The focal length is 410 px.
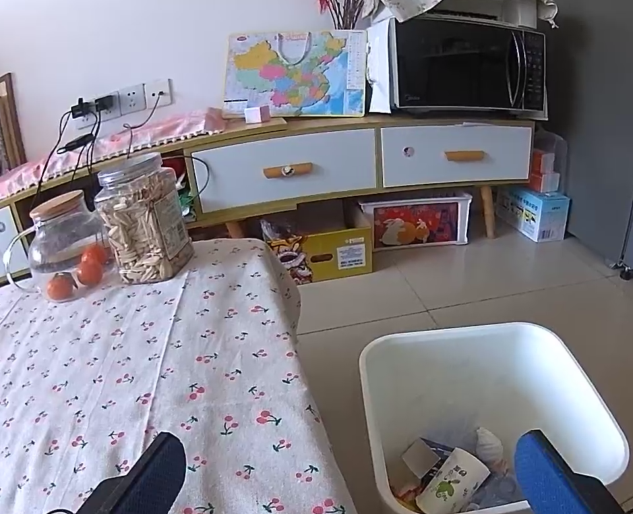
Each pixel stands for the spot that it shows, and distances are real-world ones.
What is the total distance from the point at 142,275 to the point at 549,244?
1.198 metres

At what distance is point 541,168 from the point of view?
1141mm

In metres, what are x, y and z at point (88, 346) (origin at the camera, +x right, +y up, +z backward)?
(-0.245, -0.084, -0.376)

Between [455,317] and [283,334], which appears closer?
[283,334]

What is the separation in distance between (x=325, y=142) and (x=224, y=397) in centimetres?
83.1

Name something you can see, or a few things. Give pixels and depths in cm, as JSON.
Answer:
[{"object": "paper cup", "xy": [452, 478], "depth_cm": 37.7}, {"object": "white bin", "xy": [570, 381], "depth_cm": 33.8}]

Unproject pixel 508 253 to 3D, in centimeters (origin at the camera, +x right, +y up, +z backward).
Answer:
(57.6, 2.6, -113.6)

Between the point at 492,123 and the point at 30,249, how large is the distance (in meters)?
1.111

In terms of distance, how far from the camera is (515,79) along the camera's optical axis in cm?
95.2

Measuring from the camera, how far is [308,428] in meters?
0.260

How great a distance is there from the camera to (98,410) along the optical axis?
0.284 meters

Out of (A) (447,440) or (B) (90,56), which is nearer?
(A) (447,440)

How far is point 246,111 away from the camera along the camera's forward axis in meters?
1.063

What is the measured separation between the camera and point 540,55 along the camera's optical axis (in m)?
0.909

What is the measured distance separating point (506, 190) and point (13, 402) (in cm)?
144.1

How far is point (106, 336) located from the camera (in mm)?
387

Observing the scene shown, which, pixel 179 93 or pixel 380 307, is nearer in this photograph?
pixel 380 307

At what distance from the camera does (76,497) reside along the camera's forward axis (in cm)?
20.6
